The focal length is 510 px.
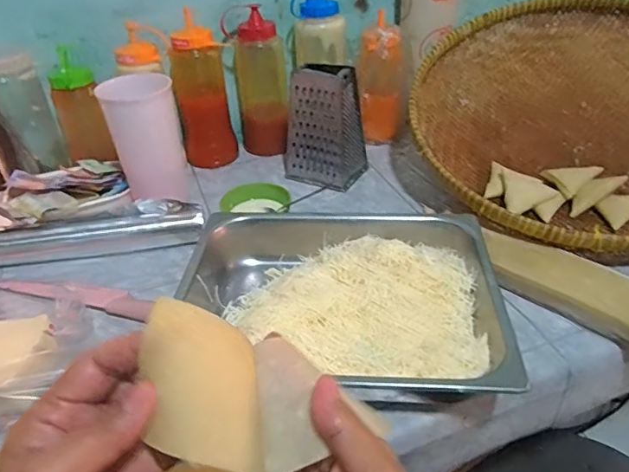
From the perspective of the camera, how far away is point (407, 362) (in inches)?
18.49

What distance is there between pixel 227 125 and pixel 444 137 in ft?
1.143

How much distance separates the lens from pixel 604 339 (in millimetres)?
511

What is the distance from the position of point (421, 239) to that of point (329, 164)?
0.222 meters

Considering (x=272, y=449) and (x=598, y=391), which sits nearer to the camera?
(x=272, y=449)

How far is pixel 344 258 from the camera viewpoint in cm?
57.5

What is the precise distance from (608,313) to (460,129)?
0.376 m

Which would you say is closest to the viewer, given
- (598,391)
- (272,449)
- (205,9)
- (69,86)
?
(272,449)

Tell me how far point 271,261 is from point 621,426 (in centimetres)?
125.1

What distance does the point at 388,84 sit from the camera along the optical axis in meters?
0.844

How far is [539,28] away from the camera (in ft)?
2.681

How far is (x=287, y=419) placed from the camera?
0.862 feet

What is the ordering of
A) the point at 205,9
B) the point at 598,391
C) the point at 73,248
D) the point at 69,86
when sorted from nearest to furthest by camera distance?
the point at 598,391
the point at 73,248
the point at 69,86
the point at 205,9

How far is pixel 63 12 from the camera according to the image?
29.19 inches

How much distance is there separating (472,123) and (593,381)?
1.419 ft

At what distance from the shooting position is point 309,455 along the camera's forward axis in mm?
254

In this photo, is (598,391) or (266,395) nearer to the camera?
(266,395)

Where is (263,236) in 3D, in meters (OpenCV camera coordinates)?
(-0.067, 0.001, 0.673)

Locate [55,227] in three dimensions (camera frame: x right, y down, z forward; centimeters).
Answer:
(-32.8, -1.0, 65.2)

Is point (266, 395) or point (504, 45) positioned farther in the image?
point (504, 45)

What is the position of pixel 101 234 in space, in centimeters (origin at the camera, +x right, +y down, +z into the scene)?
(-27.5, -0.2, 66.5)

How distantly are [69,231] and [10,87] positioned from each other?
0.736 feet

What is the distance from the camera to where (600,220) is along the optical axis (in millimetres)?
678
